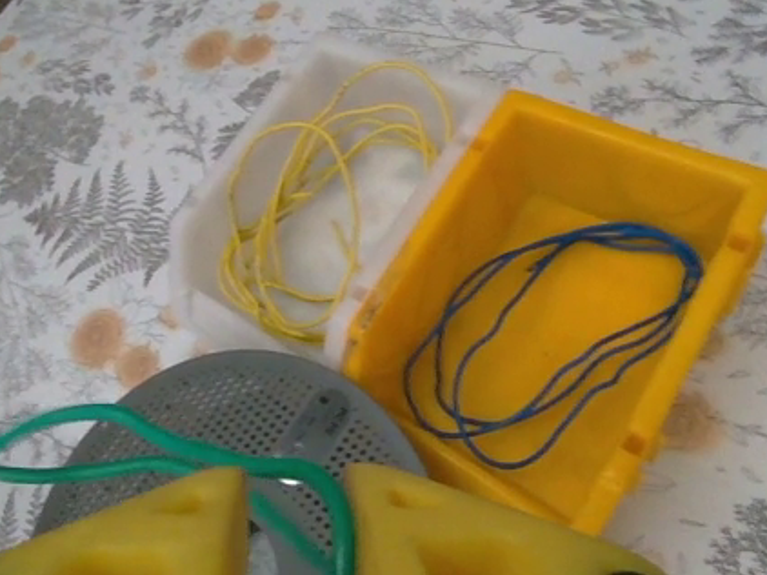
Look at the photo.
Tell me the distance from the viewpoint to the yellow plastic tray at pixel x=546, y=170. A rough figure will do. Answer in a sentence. Along the camera's viewing axis, the yellow plastic tray at pixel x=546, y=170 is 14 inches out.
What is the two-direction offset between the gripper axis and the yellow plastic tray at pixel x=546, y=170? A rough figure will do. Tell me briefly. Move 5 inches right and 2 inches down.
